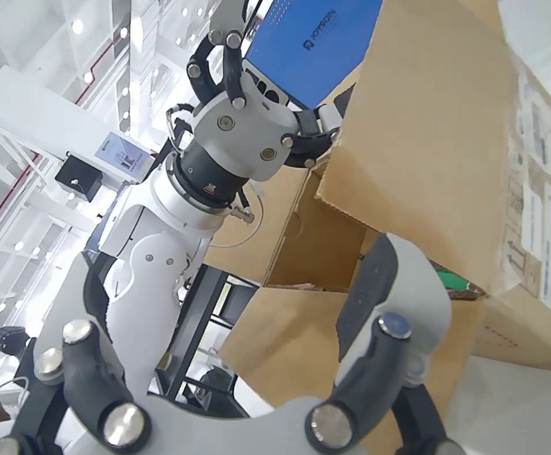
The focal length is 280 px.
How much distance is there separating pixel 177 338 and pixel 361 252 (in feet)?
2.404

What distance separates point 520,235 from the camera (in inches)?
8.24

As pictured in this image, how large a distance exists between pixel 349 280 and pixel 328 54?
2.344 meters

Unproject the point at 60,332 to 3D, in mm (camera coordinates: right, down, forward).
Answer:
(-64, 32, 76)

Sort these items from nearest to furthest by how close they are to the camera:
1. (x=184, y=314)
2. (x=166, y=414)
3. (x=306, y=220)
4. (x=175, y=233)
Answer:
(x=166, y=414) < (x=175, y=233) < (x=306, y=220) < (x=184, y=314)

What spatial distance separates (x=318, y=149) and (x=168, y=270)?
0.577ft

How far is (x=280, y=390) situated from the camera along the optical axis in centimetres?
26.5

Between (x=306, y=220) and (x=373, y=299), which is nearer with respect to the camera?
(x=373, y=299)

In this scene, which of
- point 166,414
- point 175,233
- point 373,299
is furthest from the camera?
point 175,233

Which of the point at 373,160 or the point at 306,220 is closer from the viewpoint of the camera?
the point at 373,160

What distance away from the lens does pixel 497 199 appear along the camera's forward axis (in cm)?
20.7

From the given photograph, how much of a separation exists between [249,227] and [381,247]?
0.392 meters

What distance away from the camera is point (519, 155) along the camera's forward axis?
228mm

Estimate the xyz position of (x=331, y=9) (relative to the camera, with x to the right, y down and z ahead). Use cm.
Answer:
(41.4, -158.0, 199.3)

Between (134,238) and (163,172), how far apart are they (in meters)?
0.075

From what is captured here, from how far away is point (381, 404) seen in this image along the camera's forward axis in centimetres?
6.5

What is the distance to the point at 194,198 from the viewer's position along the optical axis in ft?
0.756

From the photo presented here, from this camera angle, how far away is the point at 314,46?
88.52 inches

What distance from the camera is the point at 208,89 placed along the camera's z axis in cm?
18.3

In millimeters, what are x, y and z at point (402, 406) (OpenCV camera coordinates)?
(37, 52, 85)

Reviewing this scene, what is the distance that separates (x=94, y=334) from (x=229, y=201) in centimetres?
18.3

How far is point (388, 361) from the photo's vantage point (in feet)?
0.227
